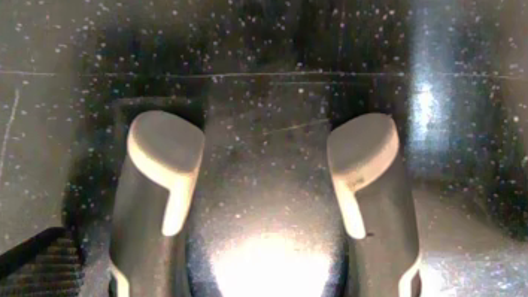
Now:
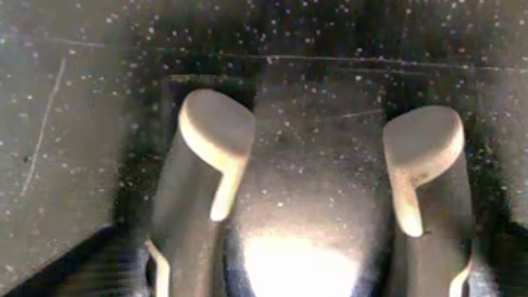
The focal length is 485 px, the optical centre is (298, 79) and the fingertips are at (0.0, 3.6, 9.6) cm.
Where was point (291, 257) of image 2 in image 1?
[255, 266]
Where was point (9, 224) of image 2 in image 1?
out of view
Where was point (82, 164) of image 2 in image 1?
[43, 190]
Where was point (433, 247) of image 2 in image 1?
[378, 247]
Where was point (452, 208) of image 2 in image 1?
[395, 209]
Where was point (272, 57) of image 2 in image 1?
[216, 76]
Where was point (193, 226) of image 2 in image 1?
[147, 242]
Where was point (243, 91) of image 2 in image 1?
[192, 110]
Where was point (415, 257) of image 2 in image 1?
[363, 258]
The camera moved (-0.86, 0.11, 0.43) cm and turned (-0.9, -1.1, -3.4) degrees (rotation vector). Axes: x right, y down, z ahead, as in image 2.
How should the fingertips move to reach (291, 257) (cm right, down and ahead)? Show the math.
In image 1: (255, 266)
Lens distortion: small
With the camera's turn undone = (255, 266) rotated by (0.9, 1.1, 3.4) degrees = (254, 254)
Shift in x = 254 - 291 = -37 px
Pixels from centre = 254 - 298 = -44 px
Depth = (focal length · move right - pixels from centre · move ahead) / shift = (485 · (-0.86) - (-44) · 0.43) / (-37) = (-417.1 - (-18.92)) / (-37) = -398.18 / (-37) = 10.8 cm
Right of the camera = (x - centre x) · depth / focal length = (291 - 298) · 10.8 / 485 = -0.2 cm
Down from the camera = (y - centre y) · depth / focal length = (257 - 79) · 10.8 / 485 = 4.0 cm
Offset = (right, down, depth) - fingertips = (-0.2, 4.0, 10.8) - (0.0, 3.6, 9.6) = (-0.2, 0.4, 1.2) cm
Between the fingers? maybe
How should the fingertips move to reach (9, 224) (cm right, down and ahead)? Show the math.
In image 1: out of view, so can't triangulate
Depth ≈ 9.6 cm
Right of the camera = (x - centre x) · depth / focal length = (9 - 298) · 9.6 / 485 = -5.7 cm
Down from the camera = (y - centre y) · depth / focal length = (224 - 79) · 9.6 / 485 = 2.9 cm
Offset = (right, down, depth) - fingertips = (-5.7, 2.9, 9.6) - (0.0, 3.6, 9.6) = (-5.7, -0.7, 0.0) cm
Between the fingers? no
